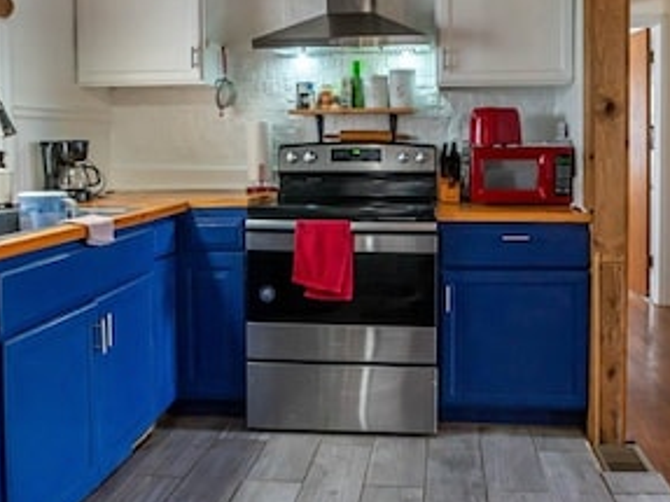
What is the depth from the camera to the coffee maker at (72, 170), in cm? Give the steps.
Edge pixels: (42, 173), (103, 173)
Physical size across the view ≈ 27.1 cm
Size in the image = 103 − 42 = 61 px
Focal length ≈ 650 px
Depth = focal length × physical size / size in the image = 650 × 27.1 / 61 = 288.8 cm
